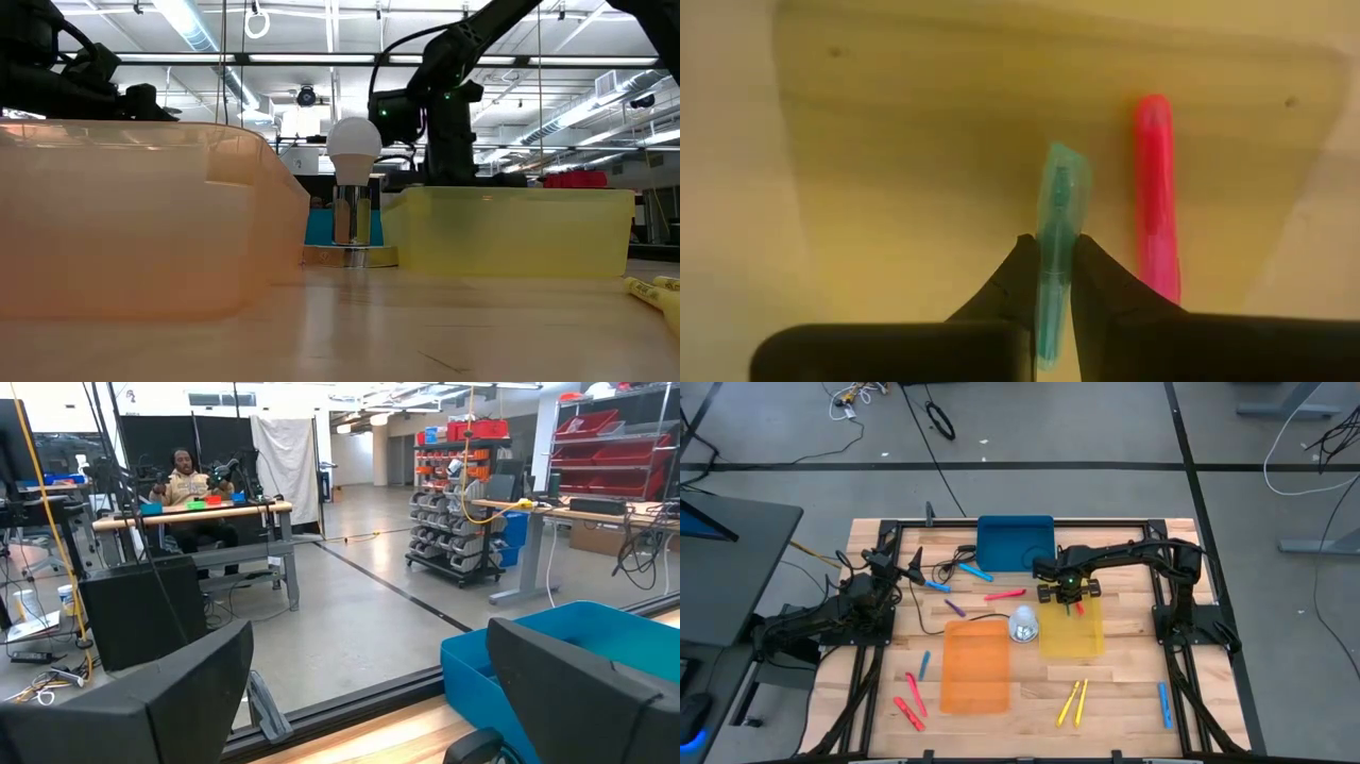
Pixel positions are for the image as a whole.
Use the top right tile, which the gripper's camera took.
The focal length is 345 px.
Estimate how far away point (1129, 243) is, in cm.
12.3
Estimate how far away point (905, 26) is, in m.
0.095
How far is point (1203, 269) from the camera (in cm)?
12.8
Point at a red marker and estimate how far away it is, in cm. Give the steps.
Location: (1155, 191)
Opposite edges: (1135, 201), (1174, 198)
Apparent size = √((1174 − 1135)² + (201 − 198)²) = 39 px
Physical size ≈ 1.2 cm
Depth = focal length × physical size / apparent size = 345 × 1.2 / 39 = 10.6 cm
